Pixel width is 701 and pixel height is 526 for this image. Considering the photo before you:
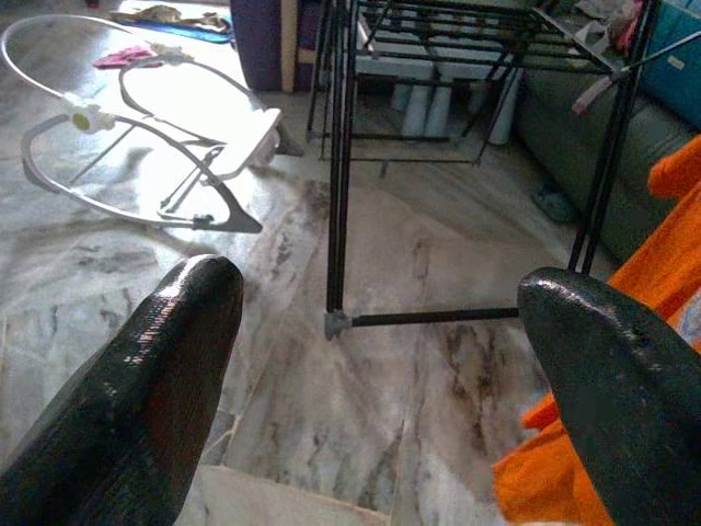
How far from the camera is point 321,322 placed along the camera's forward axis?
3.255 feet

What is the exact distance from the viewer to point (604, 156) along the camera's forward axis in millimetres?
916

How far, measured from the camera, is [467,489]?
790 millimetres

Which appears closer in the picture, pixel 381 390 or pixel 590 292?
pixel 590 292

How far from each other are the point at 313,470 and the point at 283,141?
36.69 inches

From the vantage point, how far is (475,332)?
104.1 cm

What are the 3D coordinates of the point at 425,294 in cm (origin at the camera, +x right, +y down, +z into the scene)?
(17.7, 8.0, 110.1)

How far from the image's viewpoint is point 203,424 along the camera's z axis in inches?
3.26

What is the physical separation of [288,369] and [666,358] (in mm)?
880

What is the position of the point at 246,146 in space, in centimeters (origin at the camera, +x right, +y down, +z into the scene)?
(-26.5, -28.6, 110.3)

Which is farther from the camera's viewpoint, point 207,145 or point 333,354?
point 207,145

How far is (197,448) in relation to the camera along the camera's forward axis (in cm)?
8.1

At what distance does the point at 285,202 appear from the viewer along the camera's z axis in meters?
1.260

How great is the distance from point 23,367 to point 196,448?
3.184 ft

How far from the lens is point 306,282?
1067 mm

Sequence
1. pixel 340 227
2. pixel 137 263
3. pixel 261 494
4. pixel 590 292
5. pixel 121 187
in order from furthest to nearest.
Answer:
pixel 121 187 > pixel 137 263 > pixel 340 227 > pixel 261 494 > pixel 590 292

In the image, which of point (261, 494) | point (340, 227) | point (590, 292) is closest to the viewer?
point (590, 292)

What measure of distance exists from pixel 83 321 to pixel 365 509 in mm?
667

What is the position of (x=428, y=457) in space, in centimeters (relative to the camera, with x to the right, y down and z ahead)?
(13.8, 36.2, 82.1)

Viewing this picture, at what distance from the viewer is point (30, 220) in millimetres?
1084

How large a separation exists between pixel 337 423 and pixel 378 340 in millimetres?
212

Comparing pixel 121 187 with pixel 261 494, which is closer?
pixel 261 494

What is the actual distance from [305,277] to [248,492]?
48.7cm
